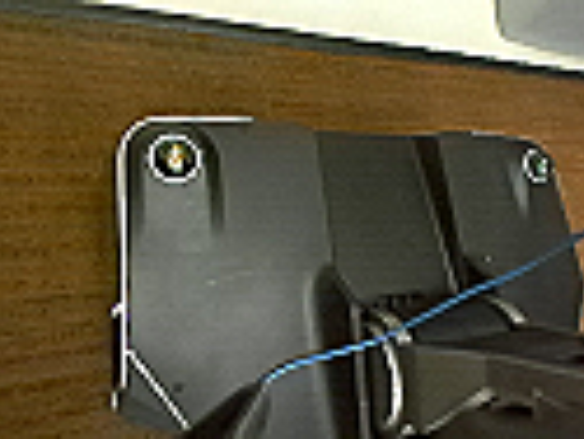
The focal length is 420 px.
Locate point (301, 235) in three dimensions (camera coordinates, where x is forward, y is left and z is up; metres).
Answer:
(0.494, -0.012, -0.019)

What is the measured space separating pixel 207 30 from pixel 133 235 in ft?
1.746

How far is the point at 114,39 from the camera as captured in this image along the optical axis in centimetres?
75.8

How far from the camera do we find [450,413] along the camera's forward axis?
1.165 feet

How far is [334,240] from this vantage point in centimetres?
54.1

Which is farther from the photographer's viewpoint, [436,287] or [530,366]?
[436,287]

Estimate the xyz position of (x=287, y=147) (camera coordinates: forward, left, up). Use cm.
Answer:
(51.8, 0.5, 8.8)

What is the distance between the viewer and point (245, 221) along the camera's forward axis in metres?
0.482

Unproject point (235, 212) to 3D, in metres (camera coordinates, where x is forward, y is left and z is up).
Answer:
(0.482, 0.062, 0.008)

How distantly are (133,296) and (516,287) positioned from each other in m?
0.496

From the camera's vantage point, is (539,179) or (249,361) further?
(539,179)

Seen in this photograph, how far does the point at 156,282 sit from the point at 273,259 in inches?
4.84

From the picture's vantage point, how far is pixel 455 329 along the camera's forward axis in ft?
1.373

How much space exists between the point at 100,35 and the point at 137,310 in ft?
1.792

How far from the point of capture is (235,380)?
1.430 ft

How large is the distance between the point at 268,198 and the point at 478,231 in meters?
0.305

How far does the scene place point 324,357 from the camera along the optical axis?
17.13 inches

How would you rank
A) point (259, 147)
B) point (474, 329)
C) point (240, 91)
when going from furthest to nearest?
1. point (240, 91)
2. point (259, 147)
3. point (474, 329)

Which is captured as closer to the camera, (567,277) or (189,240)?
(189,240)

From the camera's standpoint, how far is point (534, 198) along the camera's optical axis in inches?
24.97

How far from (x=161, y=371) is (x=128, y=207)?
166mm

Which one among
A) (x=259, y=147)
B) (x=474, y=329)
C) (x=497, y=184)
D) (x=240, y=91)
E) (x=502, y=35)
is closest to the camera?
(x=474, y=329)

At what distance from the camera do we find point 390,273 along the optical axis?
54.9 centimetres
